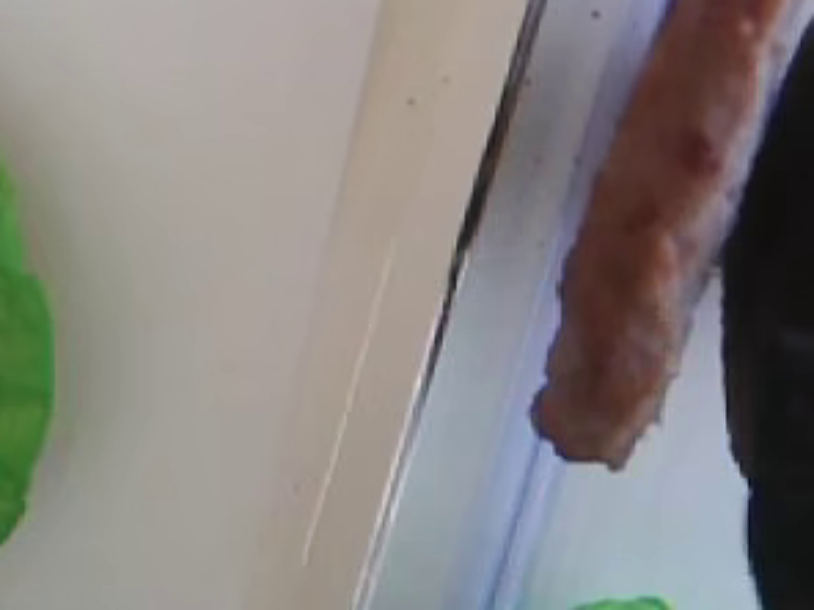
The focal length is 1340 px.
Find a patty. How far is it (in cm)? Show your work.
Pixel: (672, 171)
Edges: (617, 128), (744, 175)
Apparent span = √((744 - 617)² + (175 - 128)²) = 135 px
Actual span ≈ 1.5 cm
Distance = focal length · actual span / apparent span = 1340 · 1.5 / 135 = 14.9 cm
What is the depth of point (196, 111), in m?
0.248
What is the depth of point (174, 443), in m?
0.256
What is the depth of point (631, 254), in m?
0.157
